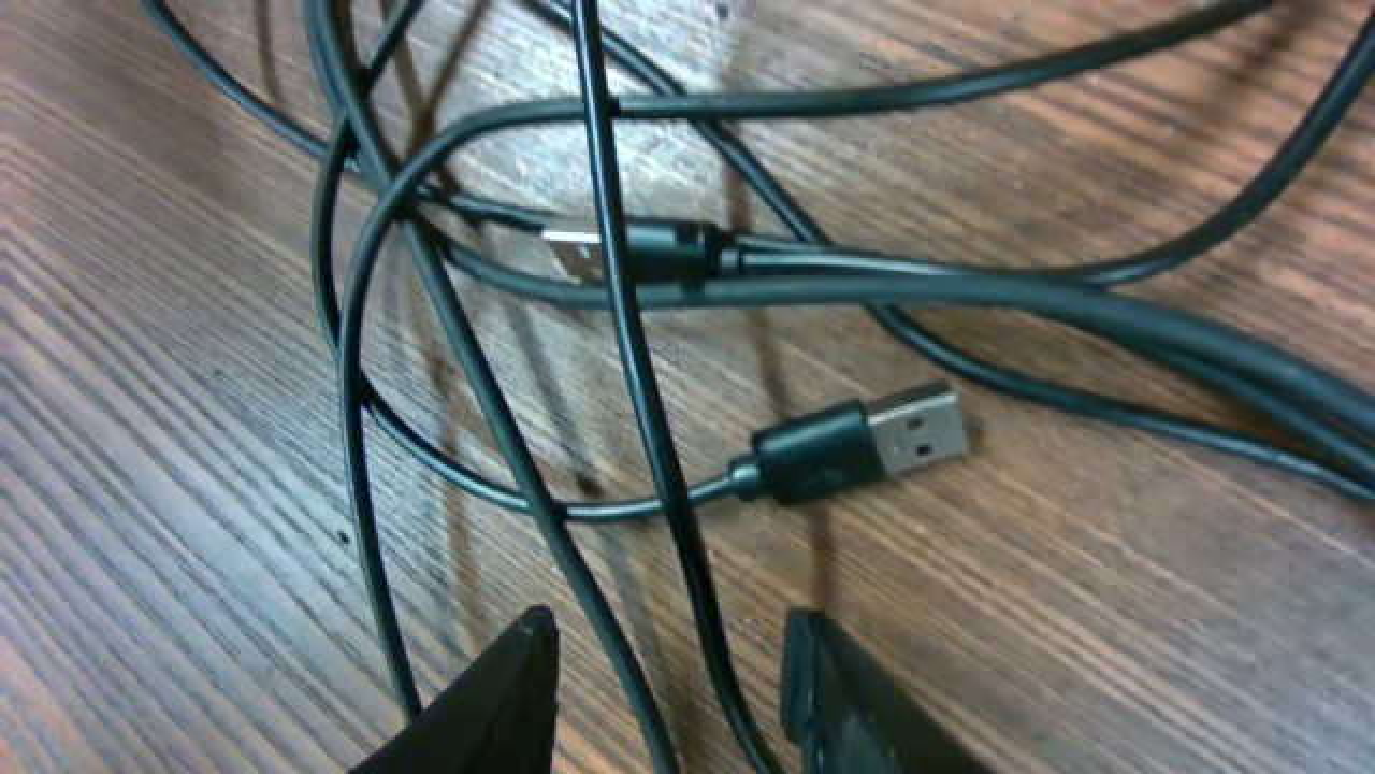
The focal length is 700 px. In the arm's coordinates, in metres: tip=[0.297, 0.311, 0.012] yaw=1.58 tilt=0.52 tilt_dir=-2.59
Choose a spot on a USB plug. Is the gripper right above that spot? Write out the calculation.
USB plug: at (838, 450)
Spot straight below the gripper: (707, 607)
Gap right in the image ≈ 0.020 m
Gap up in the image ≈ 0.026 m
Image right, in the arm's axes = (cos(yaw), sin(yaw)) = (cos(1.58), sin(1.58)) = (-0.009, 1.000)
Image up, in the arm's axes = (-sin(yaw), cos(yaw)) = (-1.000, -0.009)
Move = gap right × image right + gap up × image up = 0.020 × (-0.009, 1.000) + 0.026 × (-1.000, -0.009) = (-0.026, 0.020) m
Goal = tip + move = (0.297, 0.311) + (-0.026, 0.020) = (0.271, 0.331) m
Distance to move = √((-0.026)² + 0.020²) = 0.033 m
Lined up (within 0.02 m)? 0.033 ≥ 0.02, so no
